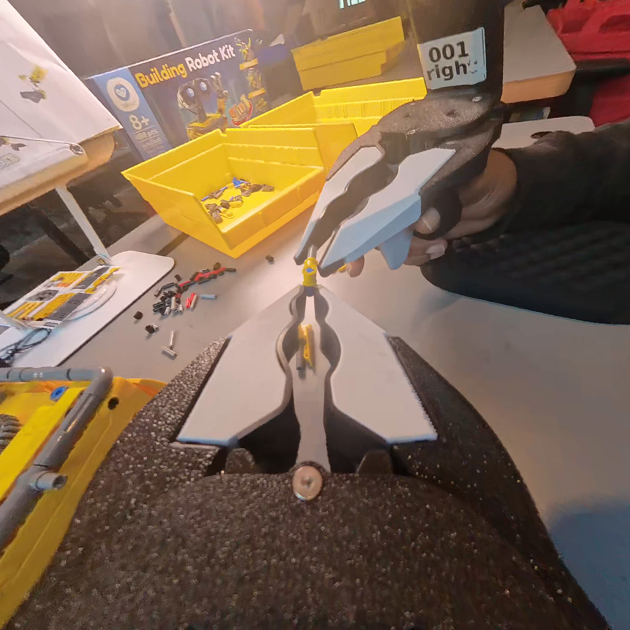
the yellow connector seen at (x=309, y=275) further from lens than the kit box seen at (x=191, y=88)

no

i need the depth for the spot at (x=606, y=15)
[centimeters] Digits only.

59.8

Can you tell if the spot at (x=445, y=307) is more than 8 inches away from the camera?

yes

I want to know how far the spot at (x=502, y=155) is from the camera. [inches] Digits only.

8.1

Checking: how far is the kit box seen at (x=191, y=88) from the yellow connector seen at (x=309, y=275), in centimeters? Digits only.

60.5

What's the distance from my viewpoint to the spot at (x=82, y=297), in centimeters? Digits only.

37.9

